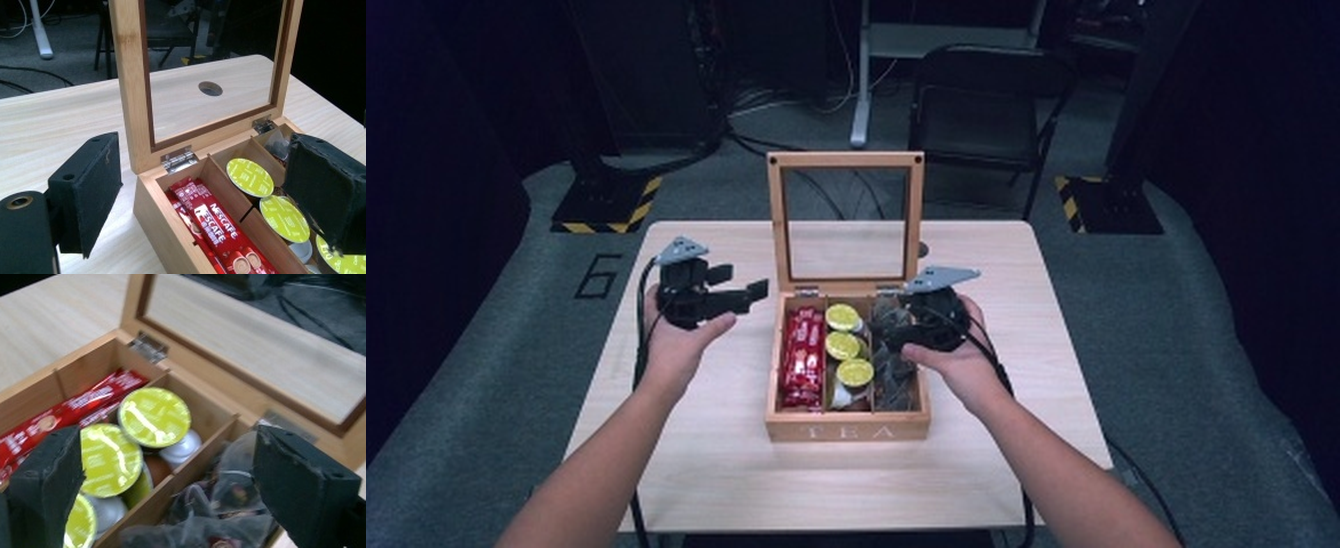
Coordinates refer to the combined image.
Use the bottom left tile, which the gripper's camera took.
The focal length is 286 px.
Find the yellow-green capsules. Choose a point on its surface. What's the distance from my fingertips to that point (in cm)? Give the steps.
Where the fingertips would meet: at (165, 441), depth ≈ 11.2 cm
Yellow-green capsules: at (154, 417), depth ≈ 21.2 cm
Forward = object depth - fingertip depth = 21.2 - 11.2 = 10.0 cm
Right of the fingertips ≈ 0.0 cm
Down from the fingertips ≈ -1.2 cm
Total distance = √(forward² + right² + down²) = √(10.0² + 0.0² + (-1.2)²) = 10.1 cm
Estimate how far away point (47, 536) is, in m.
0.07
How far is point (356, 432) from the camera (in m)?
0.17
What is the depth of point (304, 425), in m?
0.19
